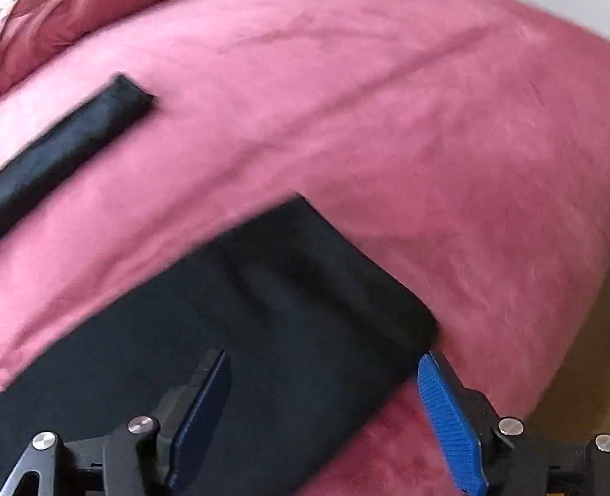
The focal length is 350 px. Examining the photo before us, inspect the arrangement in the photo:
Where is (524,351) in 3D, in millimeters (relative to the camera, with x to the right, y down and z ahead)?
(127, 59, 169)

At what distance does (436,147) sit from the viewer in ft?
0.872

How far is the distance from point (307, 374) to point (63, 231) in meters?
0.243

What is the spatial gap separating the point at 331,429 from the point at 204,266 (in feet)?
0.399

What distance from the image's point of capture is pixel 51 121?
405 millimetres

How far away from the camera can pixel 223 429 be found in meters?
0.159

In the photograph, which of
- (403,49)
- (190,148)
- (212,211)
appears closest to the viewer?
(212,211)

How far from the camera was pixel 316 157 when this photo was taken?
0.881 ft

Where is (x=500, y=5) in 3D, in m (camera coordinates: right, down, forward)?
(0.391, -0.505, 0.510)

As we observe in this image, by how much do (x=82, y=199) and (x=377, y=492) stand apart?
12.65 inches

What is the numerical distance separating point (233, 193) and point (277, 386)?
0.146 metres

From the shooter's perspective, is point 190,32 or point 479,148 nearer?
point 479,148

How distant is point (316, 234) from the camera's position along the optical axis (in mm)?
218

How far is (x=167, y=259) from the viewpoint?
0.229m

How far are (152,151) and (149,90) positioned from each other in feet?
0.474

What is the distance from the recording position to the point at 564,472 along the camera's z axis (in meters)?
0.051

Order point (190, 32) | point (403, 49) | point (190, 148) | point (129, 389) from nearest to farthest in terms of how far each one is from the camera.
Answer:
point (129, 389) < point (190, 148) < point (403, 49) < point (190, 32)

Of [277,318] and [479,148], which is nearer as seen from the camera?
[277,318]

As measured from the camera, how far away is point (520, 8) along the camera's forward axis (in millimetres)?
510

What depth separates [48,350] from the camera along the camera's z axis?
190 mm

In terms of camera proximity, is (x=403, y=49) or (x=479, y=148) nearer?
(x=479, y=148)

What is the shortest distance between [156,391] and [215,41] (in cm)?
48.1

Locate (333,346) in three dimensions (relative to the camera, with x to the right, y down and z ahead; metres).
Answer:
(0.015, 0.051, 0.178)
